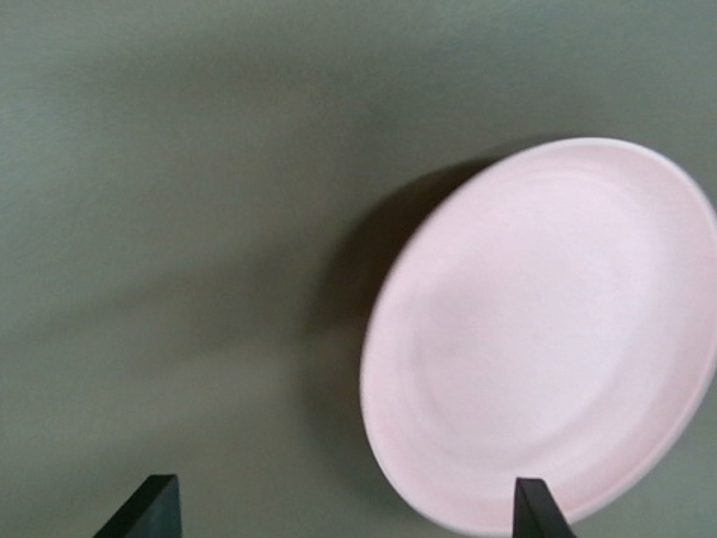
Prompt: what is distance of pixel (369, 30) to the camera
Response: I'd estimate 239 mm.

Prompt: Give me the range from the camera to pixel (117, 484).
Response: Depth: 252 mm.

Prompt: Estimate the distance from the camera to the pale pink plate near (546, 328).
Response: Roughly 295 mm from the viewpoint.

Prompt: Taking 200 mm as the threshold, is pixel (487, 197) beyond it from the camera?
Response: Yes.

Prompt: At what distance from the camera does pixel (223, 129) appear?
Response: Pixel (223, 129) sits about 232 mm away.

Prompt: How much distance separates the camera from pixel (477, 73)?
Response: The depth is 256 mm.

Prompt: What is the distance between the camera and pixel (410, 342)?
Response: Close to 272 mm.

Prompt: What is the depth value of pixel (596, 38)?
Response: Looks like 269 mm.

